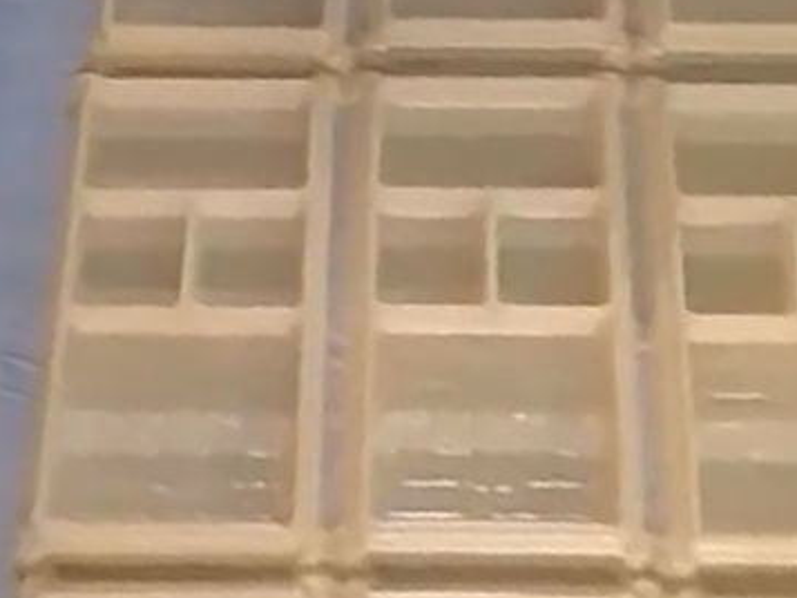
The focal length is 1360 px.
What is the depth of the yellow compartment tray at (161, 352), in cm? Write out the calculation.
Opposite edges: (189, 79), (171, 566)
Physical size ≈ 13.4 cm
Size in pixels = √((189 − 171)² + (566 − 79)²) = 487 px
Distance from the camera = focal length × physical size / size in pixels = 1360 × 13.4 / 487 = 37.4 cm
